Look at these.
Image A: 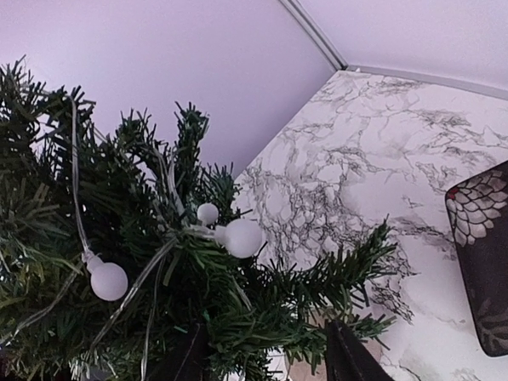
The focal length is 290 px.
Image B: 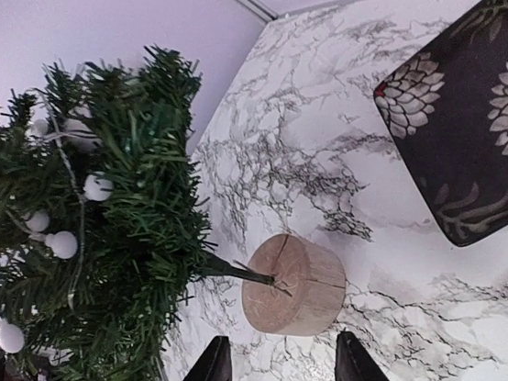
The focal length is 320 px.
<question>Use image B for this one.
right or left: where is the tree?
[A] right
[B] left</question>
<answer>B</answer>
